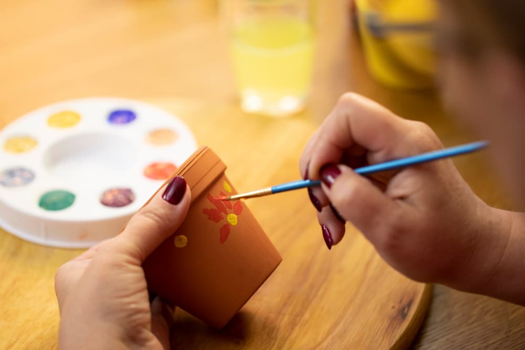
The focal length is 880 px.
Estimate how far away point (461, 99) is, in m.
0.427
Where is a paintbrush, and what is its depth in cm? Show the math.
Location: (367, 170)
Edge pixels: (218, 198), (486, 143)
Size in the image = sqrt((486 - 218)**2 + (198 - 143)**2) = 274 px
Physical size ~ 14.5 cm
Distance from the camera = focal length * physical size / size in the image = 880 * 14.5 / 274 = 46.6 cm
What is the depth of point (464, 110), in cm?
43.0
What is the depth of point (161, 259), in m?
0.501
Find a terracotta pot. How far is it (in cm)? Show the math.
Location: (211, 249)
Edge pixels: (209, 323), (214, 153)
Size in the image = sqrt((214 - 209)**2 + (323 - 153)**2) = 170 px
Physical size ~ 10.0 cm
Distance from the camera = focal length * physical size / size in the image = 880 * 10.0 / 170 = 51.8 cm
